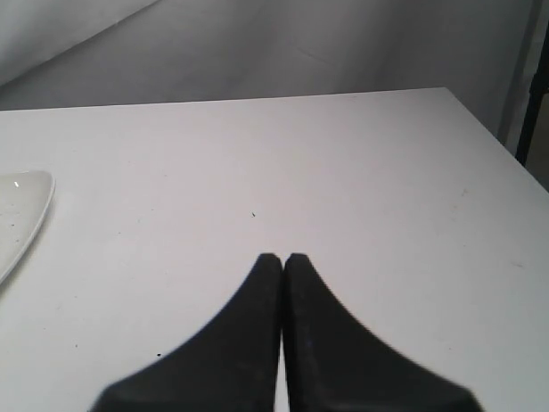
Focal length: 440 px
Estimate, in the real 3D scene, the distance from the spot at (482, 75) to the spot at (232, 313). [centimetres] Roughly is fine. 95 centimeters
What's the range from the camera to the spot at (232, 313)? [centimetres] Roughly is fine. 8 centimeters
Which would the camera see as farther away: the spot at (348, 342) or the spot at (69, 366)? The spot at (69, 366)
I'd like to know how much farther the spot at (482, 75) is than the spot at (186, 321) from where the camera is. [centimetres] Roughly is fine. 55 centimeters
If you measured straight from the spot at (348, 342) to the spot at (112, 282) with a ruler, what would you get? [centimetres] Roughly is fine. 33 centimeters
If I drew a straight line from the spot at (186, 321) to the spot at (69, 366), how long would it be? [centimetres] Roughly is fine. 8 centimeters
